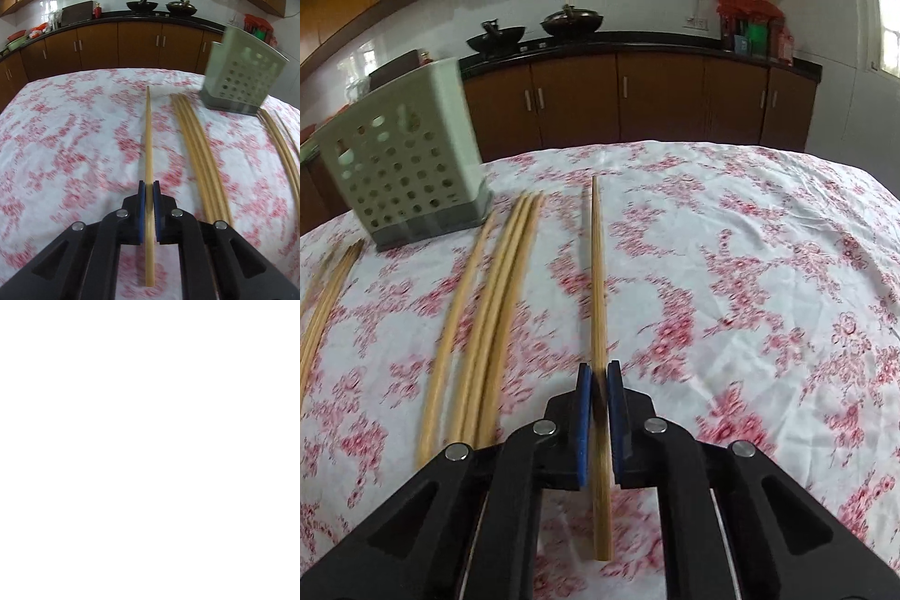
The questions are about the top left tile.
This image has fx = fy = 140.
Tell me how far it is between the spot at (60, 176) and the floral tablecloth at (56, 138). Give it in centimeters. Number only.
6
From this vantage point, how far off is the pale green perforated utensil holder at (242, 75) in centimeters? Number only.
17
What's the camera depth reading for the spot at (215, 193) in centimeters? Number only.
13
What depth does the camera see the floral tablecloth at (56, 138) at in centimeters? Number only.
16
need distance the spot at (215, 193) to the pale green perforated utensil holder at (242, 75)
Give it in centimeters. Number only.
18
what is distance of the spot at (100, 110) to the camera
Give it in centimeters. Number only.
20
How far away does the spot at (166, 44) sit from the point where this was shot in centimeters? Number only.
104
